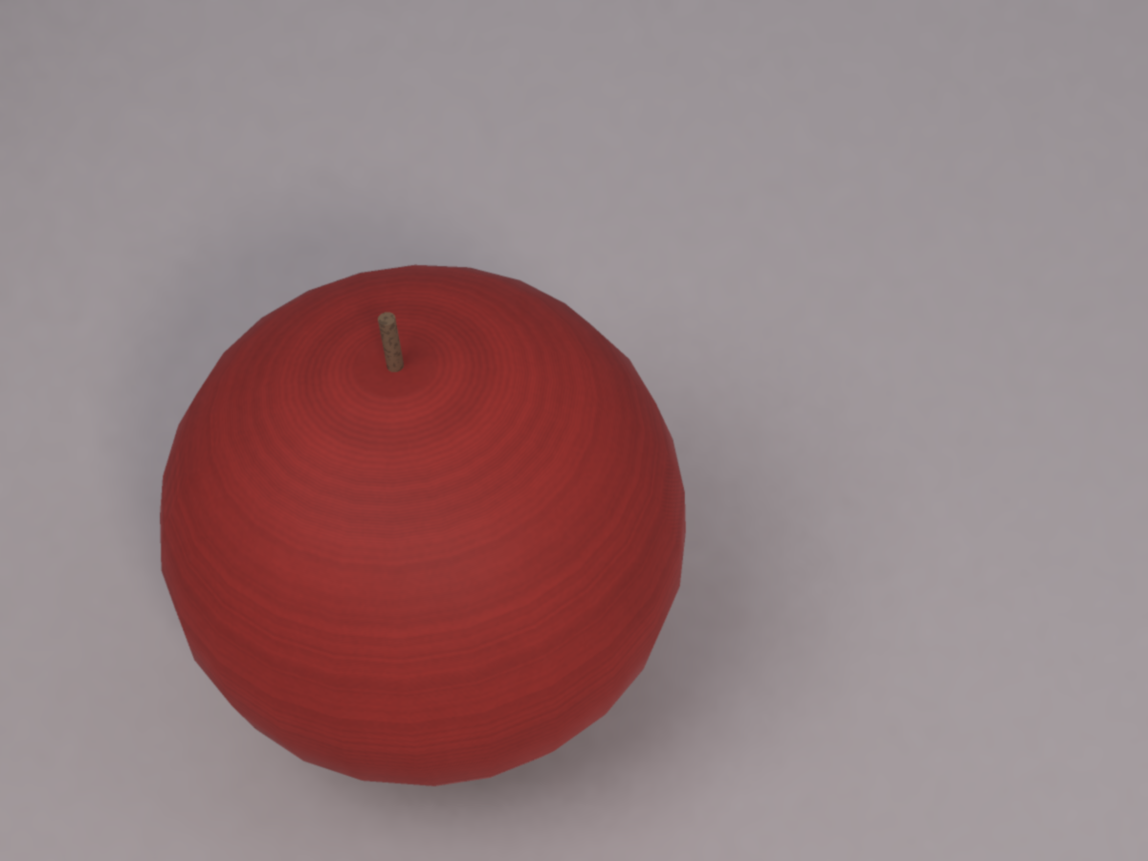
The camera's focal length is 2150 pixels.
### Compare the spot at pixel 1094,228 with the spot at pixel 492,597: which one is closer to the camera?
the spot at pixel 492,597

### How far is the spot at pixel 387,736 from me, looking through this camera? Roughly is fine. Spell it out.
three hundred fourteen millimetres

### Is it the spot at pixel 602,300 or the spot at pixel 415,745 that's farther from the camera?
the spot at pixel 602,300

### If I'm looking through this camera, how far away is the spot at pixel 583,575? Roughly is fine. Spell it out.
three hundred ten millimetres

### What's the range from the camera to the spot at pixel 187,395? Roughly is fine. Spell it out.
four hundred thirteen millimetres

